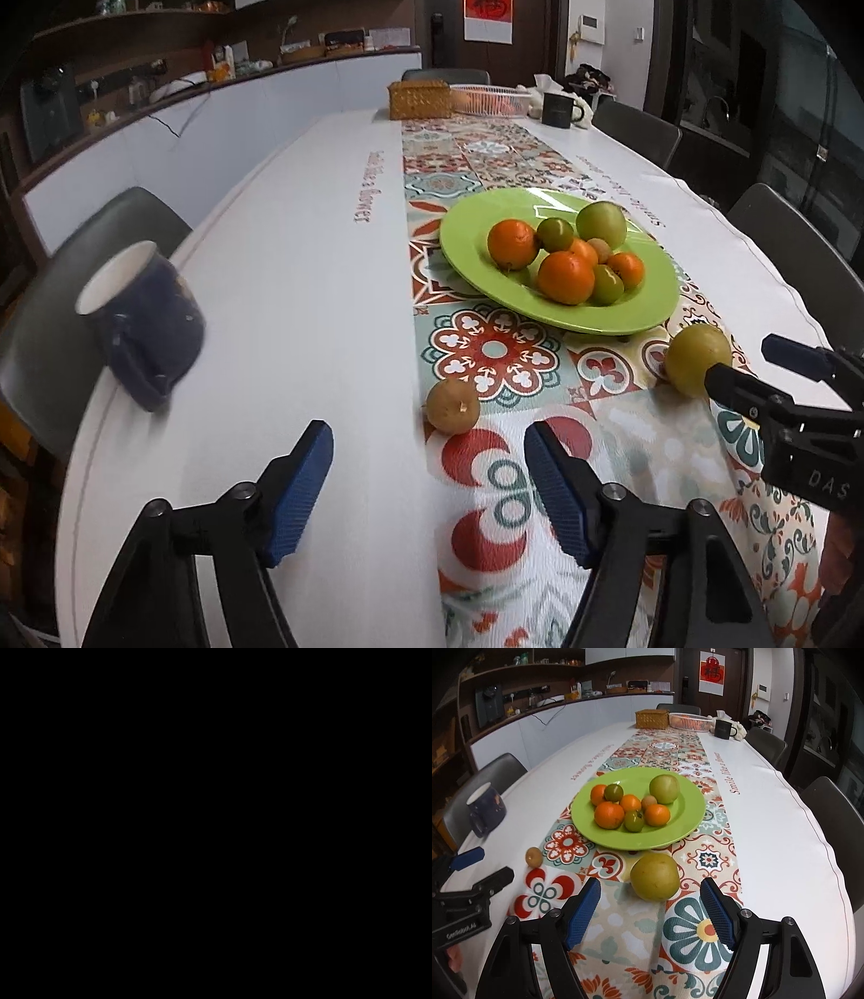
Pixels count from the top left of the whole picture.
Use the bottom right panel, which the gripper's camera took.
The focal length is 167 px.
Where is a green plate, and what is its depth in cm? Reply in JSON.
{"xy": [683, 826], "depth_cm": 22.3}
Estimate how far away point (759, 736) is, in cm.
62.6
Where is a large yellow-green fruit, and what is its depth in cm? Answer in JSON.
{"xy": [655, 877], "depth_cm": 14.3}
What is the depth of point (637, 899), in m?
0.17
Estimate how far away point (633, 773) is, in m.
0.33
